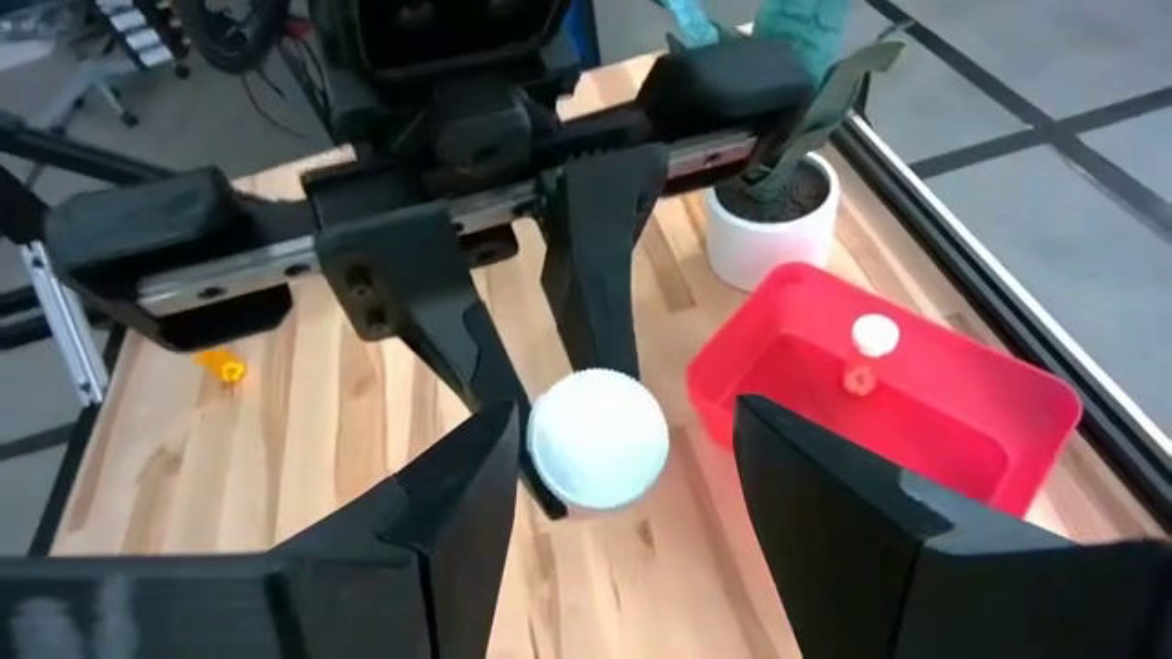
1. A hand reaching in from which edge of the photo is more likely to knock the bottle at pixel (872, 330), right or left?
Right
2. If you cut the photo in half but wanted to keep the bottle at pixel (872, 330), which half would you throw away, right or left?
Left
